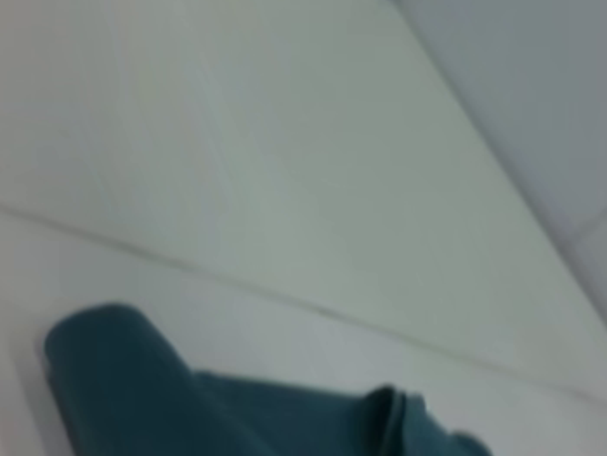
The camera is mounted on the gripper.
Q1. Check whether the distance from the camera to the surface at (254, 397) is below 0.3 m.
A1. No

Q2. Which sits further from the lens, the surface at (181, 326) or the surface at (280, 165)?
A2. The surface at (280, 165)

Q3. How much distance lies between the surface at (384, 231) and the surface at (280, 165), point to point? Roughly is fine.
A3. 0.10 m

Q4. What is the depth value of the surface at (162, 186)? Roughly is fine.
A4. 0.52 m

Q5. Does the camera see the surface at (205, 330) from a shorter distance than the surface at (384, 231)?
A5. Yes

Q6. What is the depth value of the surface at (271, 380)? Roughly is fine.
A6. 0.46 m

